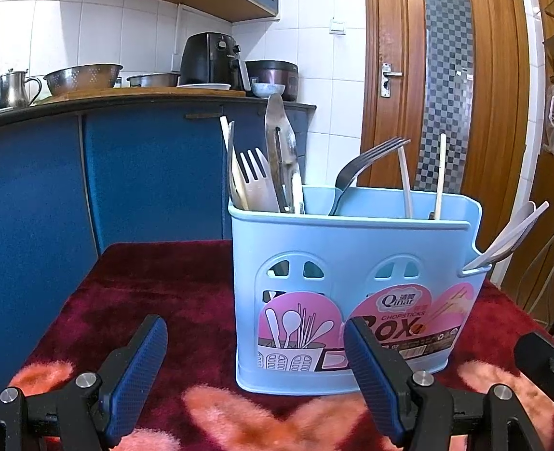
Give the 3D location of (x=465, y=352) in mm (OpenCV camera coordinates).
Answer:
(189, 121, 230)

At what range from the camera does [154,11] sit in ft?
3.257

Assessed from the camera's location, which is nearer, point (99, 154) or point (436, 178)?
point (99, 154)

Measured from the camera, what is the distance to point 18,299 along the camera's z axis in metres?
0.374

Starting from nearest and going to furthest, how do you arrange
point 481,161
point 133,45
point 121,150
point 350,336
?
point 350,336 → point 121,150 → point 133,45 → point 481,161

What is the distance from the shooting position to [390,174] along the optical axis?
144.6 cm

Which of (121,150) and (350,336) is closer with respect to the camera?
(350,336)

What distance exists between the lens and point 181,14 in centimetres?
113.8

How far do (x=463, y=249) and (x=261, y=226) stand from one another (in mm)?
129

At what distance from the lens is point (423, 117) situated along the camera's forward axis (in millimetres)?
1282

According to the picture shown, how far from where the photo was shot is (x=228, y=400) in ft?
0.605

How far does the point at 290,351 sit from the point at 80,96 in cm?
54.0

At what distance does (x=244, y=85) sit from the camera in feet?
3.539

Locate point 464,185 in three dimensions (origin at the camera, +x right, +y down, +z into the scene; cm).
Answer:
(95.7, -21.4, 128.6)

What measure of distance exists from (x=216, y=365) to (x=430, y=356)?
177mm

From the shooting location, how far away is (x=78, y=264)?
1.651 ft

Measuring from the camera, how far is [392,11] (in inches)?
44.78

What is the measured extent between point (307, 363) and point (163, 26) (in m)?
1.450

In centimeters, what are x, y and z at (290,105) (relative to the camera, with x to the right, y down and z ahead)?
(6.6, -52.6, 122.9)

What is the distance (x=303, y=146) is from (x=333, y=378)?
1456mm

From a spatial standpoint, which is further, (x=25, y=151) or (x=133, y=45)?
(x=133, y=45)

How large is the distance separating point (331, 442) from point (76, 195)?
566mm

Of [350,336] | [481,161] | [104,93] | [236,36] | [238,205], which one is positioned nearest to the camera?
[350,336]
